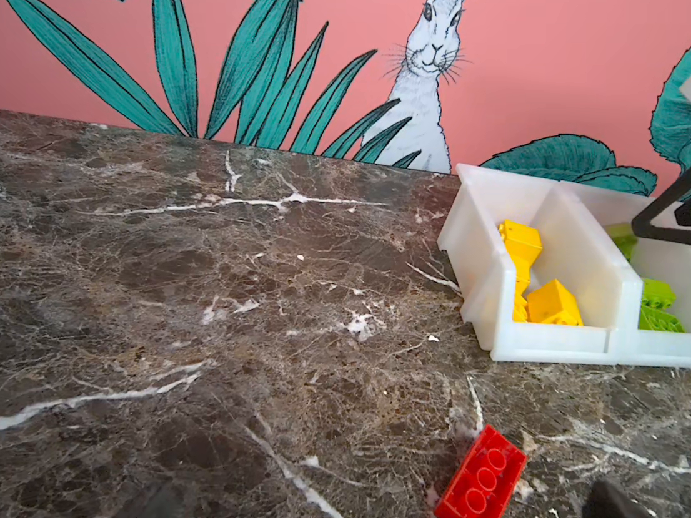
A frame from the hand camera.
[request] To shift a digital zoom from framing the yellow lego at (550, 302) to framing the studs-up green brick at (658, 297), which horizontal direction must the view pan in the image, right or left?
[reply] Right
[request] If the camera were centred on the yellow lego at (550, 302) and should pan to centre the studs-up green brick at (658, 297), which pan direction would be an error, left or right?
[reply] Left
